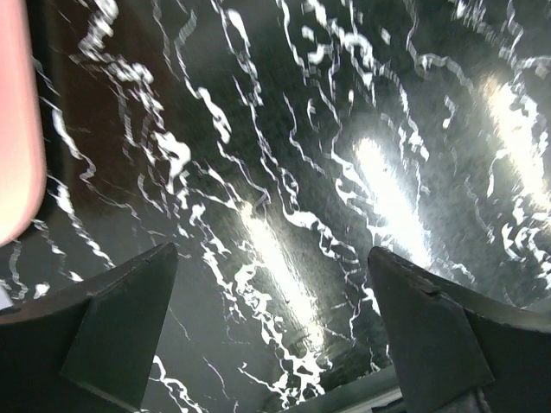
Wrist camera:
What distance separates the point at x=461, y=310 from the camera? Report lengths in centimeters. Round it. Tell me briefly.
I'd estimate 8cm.
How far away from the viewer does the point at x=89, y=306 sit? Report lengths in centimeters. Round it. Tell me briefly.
Looks like 8cm.
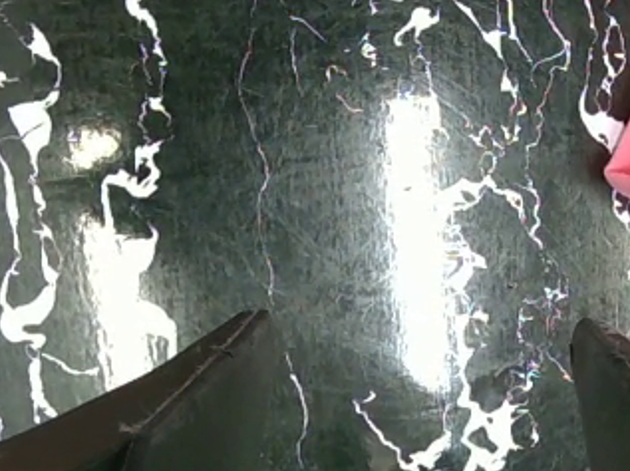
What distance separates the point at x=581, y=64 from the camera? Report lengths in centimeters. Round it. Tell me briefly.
I'd estimate 34cm.
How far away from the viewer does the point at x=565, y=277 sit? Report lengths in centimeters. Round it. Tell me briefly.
Looks like 36cm.
